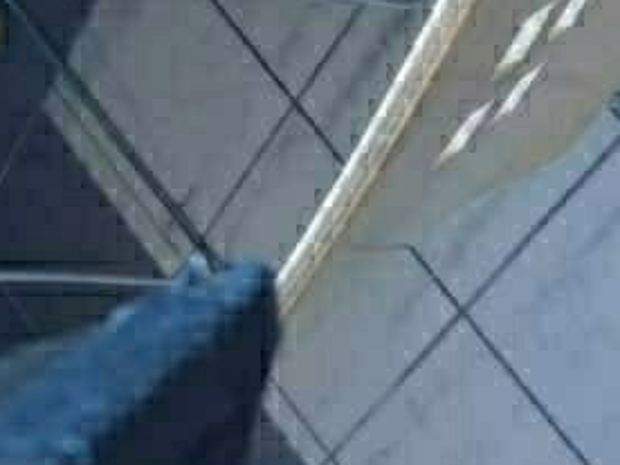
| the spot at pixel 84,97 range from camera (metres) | 1.624 |
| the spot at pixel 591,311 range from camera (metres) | 1.256 |
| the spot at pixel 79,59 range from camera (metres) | 1.611 |
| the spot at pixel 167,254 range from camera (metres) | 1.614 |
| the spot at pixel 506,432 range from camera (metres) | 1.363 |
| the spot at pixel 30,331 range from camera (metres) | 1.820 |
